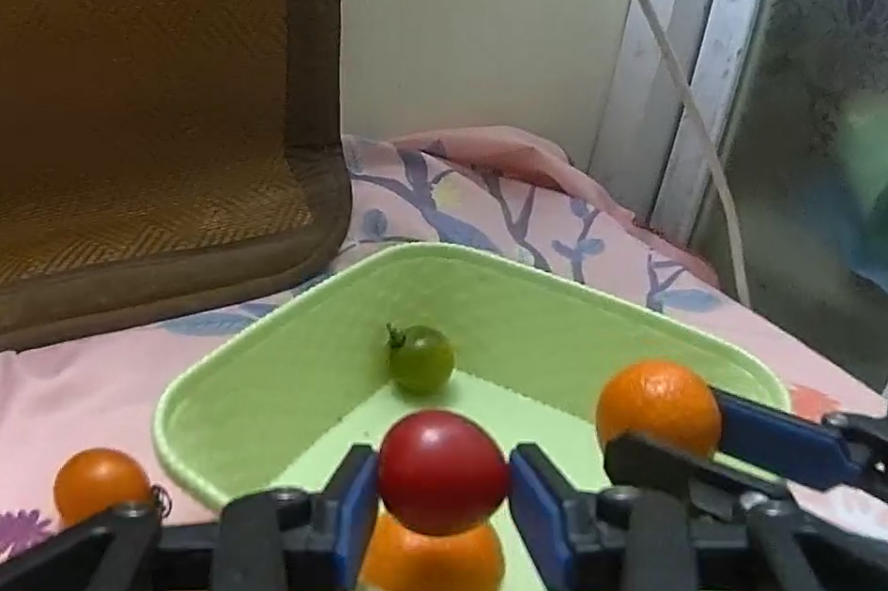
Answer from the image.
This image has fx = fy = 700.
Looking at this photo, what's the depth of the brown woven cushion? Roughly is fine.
~26cm.
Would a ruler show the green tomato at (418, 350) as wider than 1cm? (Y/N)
Y.
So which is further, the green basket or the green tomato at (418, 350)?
The green tomato.
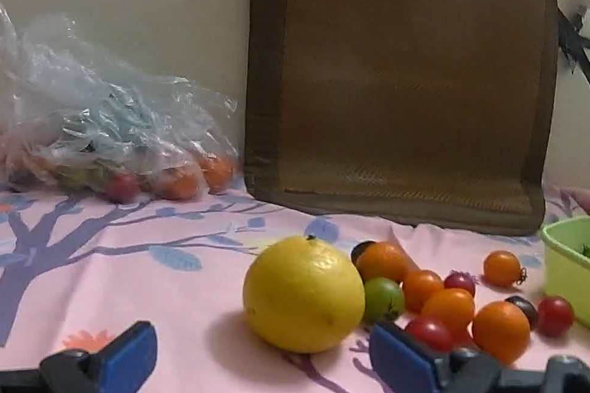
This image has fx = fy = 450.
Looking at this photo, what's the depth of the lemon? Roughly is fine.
~21cm.
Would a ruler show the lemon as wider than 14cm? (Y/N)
N.
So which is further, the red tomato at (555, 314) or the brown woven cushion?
The brown woven cushion.
